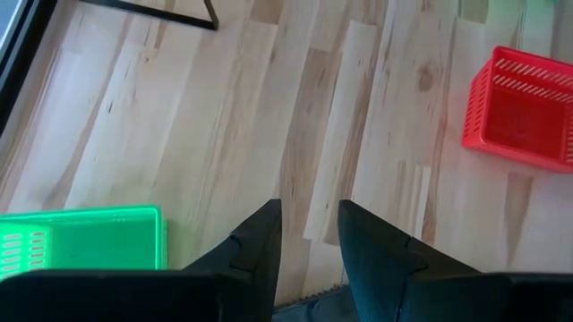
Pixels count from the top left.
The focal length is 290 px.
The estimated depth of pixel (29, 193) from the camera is 31.9 cm.
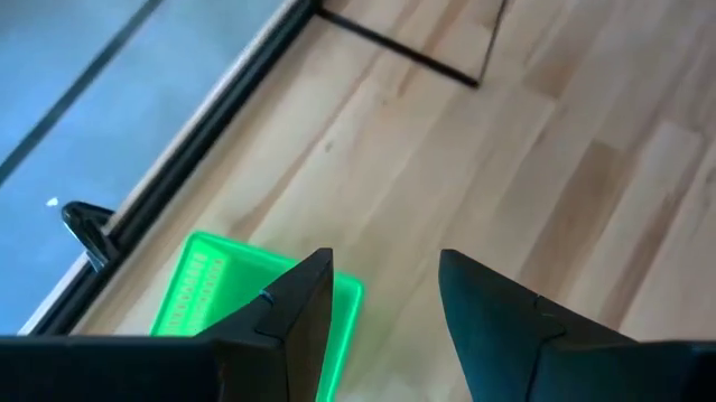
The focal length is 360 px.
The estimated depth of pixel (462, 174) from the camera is 34.0 cm.
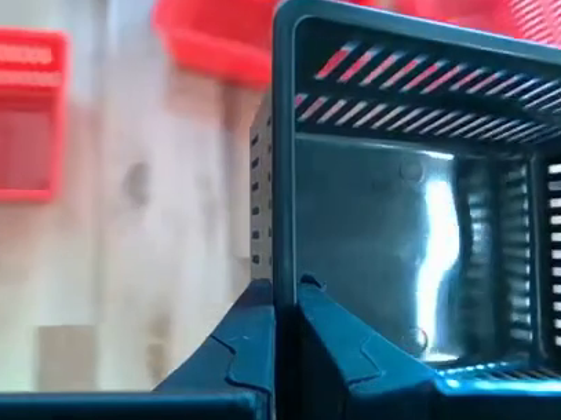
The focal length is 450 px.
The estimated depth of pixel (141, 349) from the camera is 29.6 cm.
